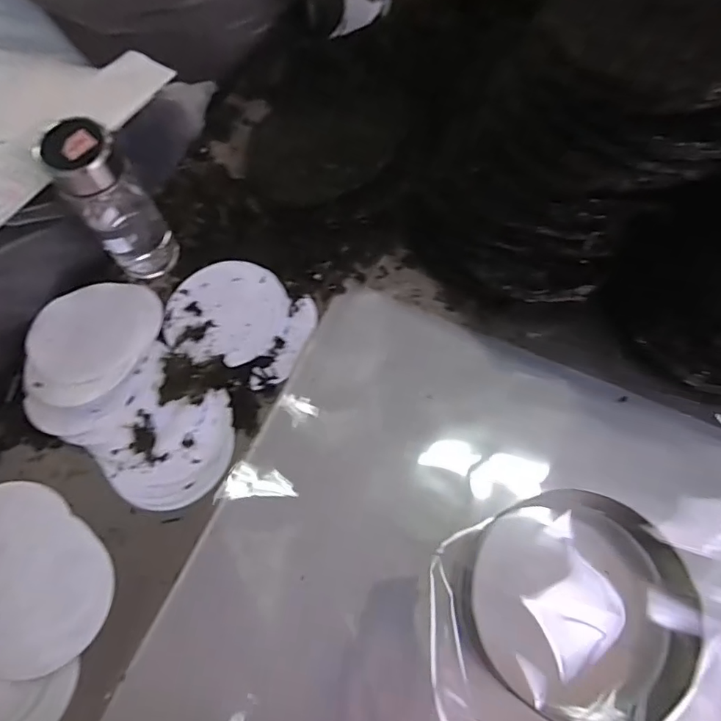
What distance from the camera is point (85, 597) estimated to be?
458 millimetres

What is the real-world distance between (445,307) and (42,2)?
78.2 centimetres

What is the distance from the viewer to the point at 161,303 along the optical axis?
0.560 m

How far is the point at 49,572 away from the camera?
0.466m

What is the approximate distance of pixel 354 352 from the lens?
54.5cm

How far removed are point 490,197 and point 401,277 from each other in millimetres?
129

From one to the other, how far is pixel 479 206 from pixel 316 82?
32.2 cm

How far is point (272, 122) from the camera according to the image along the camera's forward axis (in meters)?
0.652

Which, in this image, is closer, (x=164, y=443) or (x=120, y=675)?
(x=120, y=675)

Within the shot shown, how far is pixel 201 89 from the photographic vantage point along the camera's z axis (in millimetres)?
650

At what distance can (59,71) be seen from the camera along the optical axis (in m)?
0.556

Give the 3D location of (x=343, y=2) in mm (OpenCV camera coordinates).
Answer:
(-22, -479, 694)

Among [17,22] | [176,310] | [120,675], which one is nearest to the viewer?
[120,675]

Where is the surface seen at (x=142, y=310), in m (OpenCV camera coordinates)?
(-0.231, -0.053, 0.551)

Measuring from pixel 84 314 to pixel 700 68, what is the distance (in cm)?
57.5

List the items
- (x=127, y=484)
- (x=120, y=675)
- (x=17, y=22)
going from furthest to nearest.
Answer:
(x=17, y=22), (x=127, y=484), (x=120, y=675)

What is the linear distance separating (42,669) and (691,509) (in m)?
0.612

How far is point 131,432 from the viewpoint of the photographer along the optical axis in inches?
19.85

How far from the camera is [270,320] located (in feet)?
1.831

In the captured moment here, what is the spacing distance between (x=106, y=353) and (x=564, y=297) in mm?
468

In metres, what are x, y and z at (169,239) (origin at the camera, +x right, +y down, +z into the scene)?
(-0.221, -0.139, 0.599)

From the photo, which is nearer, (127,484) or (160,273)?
(127,484)

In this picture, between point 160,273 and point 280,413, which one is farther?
point 160,273
